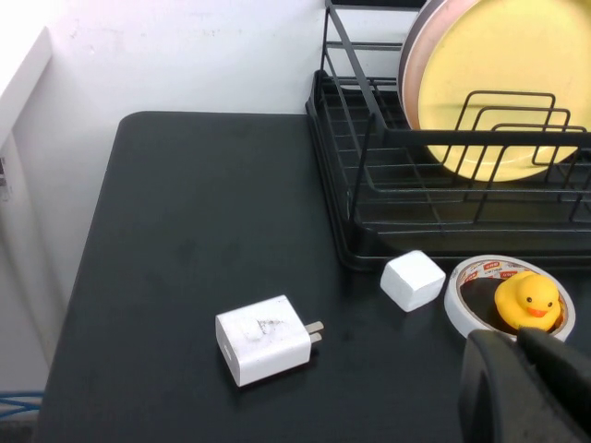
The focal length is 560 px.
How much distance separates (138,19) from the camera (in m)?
0.638

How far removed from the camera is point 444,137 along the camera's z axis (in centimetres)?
40.7

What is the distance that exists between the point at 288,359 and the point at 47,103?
19.27 inches

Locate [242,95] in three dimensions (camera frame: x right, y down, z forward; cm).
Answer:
(-6.3, -17.0, 71.0)

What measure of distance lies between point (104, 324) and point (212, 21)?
389 millimetres

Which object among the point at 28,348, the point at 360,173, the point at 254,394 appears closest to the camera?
the point at 254,394

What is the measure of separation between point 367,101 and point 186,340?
22.9 centimetres

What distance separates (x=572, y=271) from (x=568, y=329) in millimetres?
90

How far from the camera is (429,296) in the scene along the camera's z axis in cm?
45.5

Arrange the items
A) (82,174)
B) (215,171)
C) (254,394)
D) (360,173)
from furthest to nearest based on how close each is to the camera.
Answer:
1. (82,174)
2. (215,171)
3. (360,173)
4. (254,394)

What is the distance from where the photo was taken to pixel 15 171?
2.231 ft

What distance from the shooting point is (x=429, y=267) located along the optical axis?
1.495 feet

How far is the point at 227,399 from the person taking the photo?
1.233 ft

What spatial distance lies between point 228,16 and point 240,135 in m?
0.136

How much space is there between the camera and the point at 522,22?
1.726 ft

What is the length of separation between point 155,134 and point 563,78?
43.7 centimetres

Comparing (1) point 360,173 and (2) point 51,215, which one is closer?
(1) point 360,173

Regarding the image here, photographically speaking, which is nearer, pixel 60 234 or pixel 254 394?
pixel 254 394

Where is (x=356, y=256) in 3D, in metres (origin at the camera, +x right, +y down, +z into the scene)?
(0.056, 0.023, 0.485)

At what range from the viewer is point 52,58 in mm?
657

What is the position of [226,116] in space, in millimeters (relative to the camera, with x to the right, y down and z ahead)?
(-81, -140, 692)

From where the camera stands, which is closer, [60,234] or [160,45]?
[160,45]

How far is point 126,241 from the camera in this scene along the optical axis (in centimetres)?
49.6
